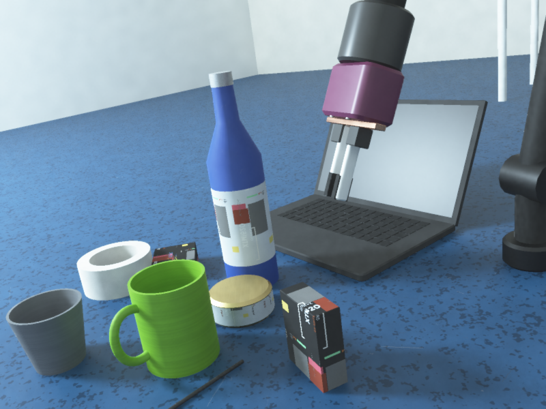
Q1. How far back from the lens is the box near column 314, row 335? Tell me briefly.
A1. Somewhere near 49.7 cm.

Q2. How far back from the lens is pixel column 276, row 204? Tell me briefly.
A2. Somewhere near 110.1 cm.

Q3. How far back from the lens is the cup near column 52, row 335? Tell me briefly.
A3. Somewhere near 58.6 cm.

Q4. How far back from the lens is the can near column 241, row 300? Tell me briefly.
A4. Somewhere near 64.4 cm.

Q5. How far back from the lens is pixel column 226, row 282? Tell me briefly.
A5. Somewhere near 69.8 cm.

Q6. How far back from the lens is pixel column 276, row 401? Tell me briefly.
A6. Somewhere near 51.2 cm.

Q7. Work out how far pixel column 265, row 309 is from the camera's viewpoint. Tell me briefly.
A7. That's 65.6 cm.

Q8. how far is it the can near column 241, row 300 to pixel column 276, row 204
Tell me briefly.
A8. Looks like 47.5 cm.

